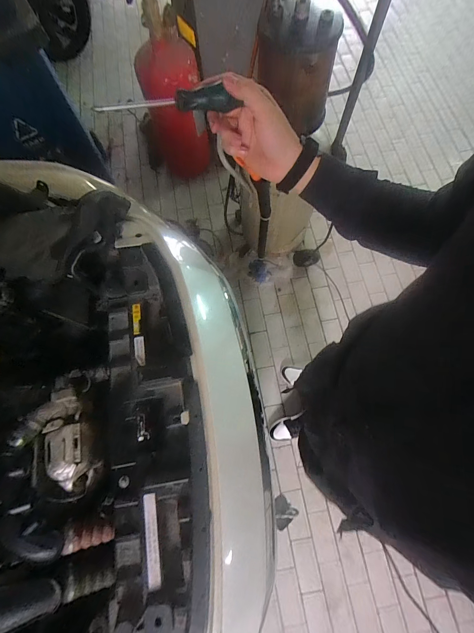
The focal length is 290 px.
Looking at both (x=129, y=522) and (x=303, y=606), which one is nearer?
(x=129, y=522)

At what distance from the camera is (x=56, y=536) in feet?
2.27

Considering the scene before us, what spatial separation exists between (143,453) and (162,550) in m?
0.20

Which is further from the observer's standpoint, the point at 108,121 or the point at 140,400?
the point at 108,121

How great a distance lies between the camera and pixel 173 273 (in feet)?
2.48

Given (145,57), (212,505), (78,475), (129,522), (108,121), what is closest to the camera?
(212,505)

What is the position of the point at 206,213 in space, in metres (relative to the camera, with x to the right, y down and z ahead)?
(-0.201, -0.673, 1.859)

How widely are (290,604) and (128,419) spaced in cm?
123.3

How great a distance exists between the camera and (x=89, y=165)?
145.0 cm

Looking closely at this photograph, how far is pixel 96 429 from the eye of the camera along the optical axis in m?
0.81

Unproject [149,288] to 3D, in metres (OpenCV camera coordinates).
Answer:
(-0.242, -0.078, 0.785)

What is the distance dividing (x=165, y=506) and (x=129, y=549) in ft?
0.39

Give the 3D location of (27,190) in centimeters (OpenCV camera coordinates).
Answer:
(-57.5, -34.7, 78.4)

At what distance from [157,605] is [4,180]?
1093 mm

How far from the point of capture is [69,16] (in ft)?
6.05

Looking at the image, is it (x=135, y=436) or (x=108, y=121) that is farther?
(x=108, y=121)

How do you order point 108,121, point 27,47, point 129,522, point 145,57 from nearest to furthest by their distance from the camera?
point 129,522 → point 27,47 → point 145,57 → point 108,121

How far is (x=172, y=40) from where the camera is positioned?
1.26m

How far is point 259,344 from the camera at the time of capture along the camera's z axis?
1.56 metres

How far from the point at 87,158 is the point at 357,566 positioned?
229.9 cm

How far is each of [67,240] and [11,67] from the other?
907 millimetres

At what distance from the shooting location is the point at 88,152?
141.1cm

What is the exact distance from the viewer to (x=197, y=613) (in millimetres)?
537
